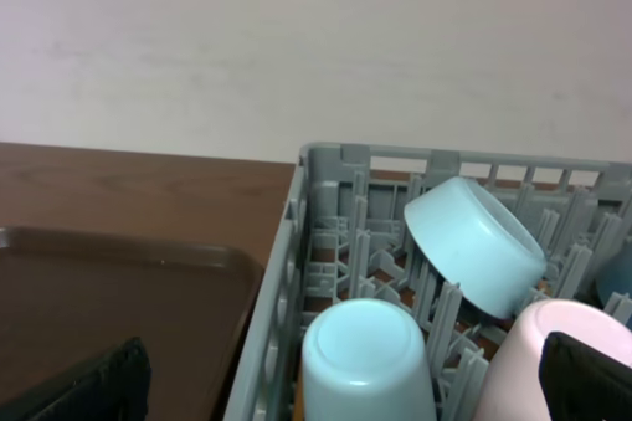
For the next grasp on the large dark brown serving tray located at x=66, y=309, shift left or shift right? left
For the next grasp on the white bowl located at x=476, y=242, shift left or shift right? right
For the next grasp on the grey dishwasher rack located at x=277, y=335, shift left or shift right? left
How far is it, along the gripper's heading, from the fingertips to the large dark brown serving tray located at x=66, y=309, in millimeters? 194
How far must the end effector move forward until its tips are level with the grey dishwasher rack located at x=277, y=335, in millimeters? 103
Along the gripper's pointing direction, how far is the fingertip plane from the white bowl located at x=476, y=242, in millimeters? 171
